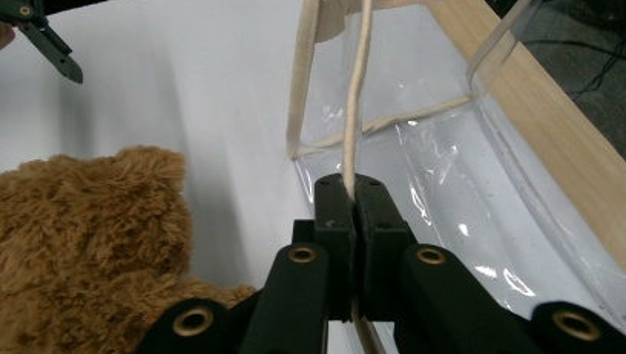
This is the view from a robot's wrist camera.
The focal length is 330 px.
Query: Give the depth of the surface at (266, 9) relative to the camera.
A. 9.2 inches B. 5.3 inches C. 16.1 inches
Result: C. 16.1 inches
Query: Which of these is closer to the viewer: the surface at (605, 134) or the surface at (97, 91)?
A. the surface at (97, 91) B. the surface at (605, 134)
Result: A. the surface at (97, 91)
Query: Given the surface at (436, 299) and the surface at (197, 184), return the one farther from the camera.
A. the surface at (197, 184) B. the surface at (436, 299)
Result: A. the surface at (197, 184)
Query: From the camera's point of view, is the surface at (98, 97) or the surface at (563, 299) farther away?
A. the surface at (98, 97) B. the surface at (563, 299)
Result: A. the surface at (98, 97)
